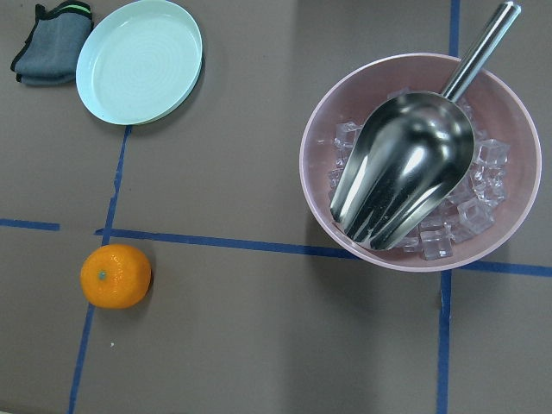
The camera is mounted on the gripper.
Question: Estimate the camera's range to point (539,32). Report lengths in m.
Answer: 0.44 m

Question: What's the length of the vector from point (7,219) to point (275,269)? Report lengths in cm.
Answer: 38 cm

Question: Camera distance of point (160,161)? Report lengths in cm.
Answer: 51 cm

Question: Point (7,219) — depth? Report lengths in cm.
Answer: 54 cm

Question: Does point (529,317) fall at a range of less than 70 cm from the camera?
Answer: Yes

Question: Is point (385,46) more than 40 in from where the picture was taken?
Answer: No

